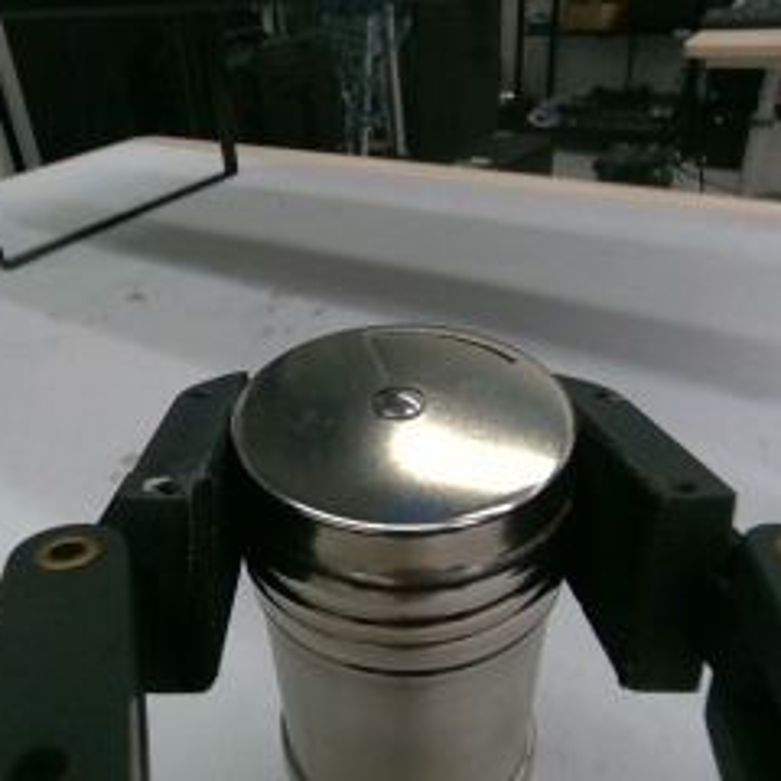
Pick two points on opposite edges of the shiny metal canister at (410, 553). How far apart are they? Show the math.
Actual span ≈ 3.5 cm
Endpoints: (245, 553), (558, 553)
Span in the image = 558 − 245 = 313 px
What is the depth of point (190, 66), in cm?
137.1
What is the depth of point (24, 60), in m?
1.818
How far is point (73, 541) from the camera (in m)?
0.068
